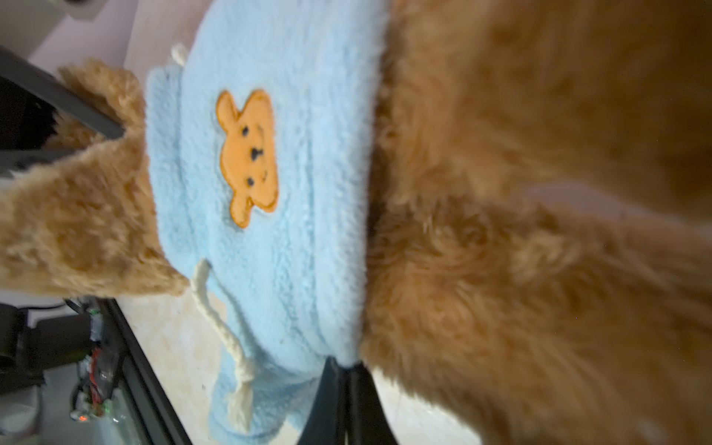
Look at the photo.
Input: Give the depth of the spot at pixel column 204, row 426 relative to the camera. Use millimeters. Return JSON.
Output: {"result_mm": 211}
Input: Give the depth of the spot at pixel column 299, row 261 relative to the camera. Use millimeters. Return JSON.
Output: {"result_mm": 72}
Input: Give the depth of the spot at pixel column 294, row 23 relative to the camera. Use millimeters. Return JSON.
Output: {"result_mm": 62}
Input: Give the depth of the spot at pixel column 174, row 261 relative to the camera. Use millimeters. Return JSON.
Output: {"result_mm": 120}
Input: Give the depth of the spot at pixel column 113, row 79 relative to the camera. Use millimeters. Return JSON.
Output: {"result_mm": 154}
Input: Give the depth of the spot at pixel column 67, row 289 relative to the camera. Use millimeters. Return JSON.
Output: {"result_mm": 131}
